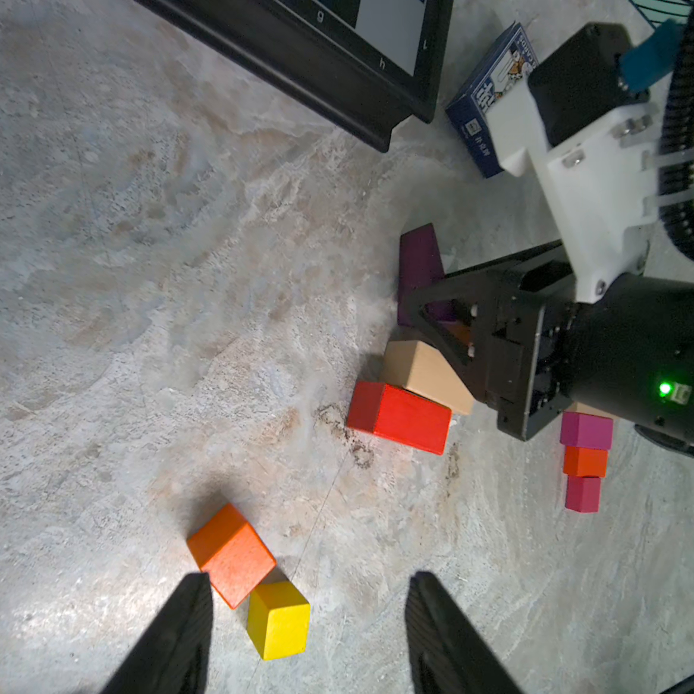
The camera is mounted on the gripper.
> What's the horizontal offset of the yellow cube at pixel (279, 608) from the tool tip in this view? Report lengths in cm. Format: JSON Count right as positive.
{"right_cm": -1.4}
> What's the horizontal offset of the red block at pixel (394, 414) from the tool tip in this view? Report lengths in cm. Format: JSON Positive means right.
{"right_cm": 5.3}
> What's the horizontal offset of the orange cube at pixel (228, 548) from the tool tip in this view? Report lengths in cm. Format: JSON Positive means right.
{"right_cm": -3.7}
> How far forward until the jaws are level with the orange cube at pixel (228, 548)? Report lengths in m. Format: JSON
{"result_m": 0.070}
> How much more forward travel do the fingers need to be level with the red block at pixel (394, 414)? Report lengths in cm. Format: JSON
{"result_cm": 14.0}
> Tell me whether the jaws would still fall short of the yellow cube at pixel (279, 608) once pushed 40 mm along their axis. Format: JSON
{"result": true}
